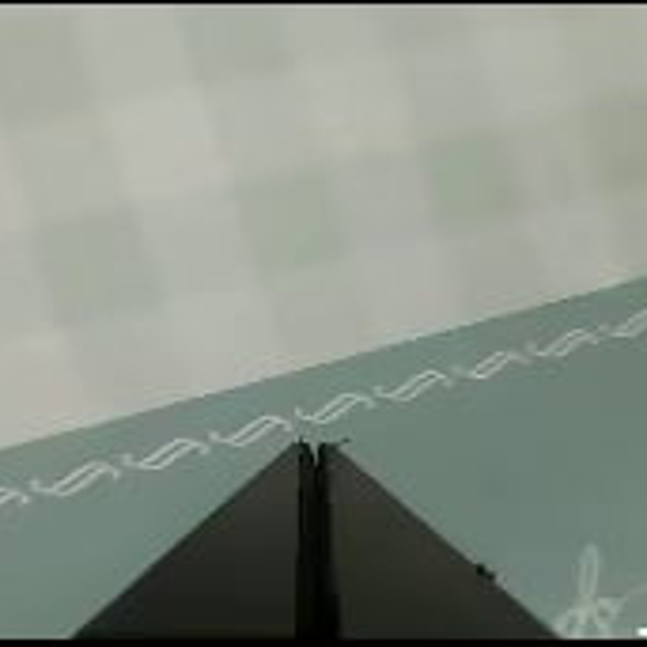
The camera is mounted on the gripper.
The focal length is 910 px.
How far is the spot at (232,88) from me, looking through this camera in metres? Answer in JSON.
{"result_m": 0.374}
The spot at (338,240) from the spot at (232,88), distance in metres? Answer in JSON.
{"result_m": 0.075}
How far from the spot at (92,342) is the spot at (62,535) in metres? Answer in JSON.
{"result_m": 0.075}
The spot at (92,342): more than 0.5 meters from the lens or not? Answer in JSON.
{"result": false}
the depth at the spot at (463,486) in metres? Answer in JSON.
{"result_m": 0.385}
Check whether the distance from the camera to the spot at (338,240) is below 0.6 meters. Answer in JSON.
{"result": true}
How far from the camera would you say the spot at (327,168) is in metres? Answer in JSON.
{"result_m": 0.380}
